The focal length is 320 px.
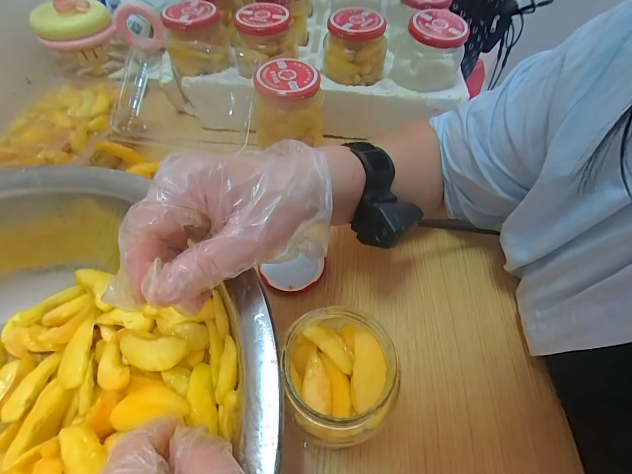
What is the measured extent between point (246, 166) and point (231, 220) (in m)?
0.036

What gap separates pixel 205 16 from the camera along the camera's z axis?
1.295 ft

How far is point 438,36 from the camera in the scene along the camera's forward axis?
1.208ft

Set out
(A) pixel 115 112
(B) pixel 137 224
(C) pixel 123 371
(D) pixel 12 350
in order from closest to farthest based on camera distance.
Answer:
(B) pixel 137 224
(C) pixel 123 371
(D) pixel 12 350
(A) pixel 115 112

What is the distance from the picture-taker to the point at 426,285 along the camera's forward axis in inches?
13.80

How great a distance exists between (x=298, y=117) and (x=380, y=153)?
0.124 meters

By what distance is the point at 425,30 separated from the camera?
37.8 centimetres

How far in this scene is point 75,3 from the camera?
43.6cm

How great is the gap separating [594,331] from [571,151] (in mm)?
128

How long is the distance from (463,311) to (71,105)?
0.506m

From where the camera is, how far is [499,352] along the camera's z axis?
0.306 meters

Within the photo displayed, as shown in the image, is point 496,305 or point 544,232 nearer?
point 544,232

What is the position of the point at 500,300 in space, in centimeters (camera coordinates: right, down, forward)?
(19.2, 6.6, 33.6)

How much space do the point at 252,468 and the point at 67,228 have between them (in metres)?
0.268

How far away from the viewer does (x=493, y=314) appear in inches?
12.92

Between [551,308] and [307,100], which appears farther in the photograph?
[307,100]

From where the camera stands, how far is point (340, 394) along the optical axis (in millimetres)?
214

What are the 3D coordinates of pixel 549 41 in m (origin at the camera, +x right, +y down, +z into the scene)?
(0.633, -0.531, 0.877)

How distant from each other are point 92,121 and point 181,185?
31.8 centimetres

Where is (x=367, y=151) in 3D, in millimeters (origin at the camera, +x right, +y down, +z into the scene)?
(43, -71, 269)

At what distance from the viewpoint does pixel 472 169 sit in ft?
0.963

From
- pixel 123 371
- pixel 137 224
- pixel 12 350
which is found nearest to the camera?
pixel 137 224

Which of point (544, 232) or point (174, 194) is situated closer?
point (174, 194)
